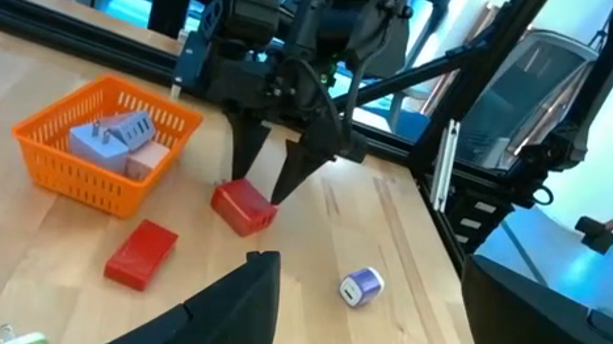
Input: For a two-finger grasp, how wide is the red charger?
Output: 6.6 cm.
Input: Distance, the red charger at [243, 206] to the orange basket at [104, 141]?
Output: 14.4 cm.
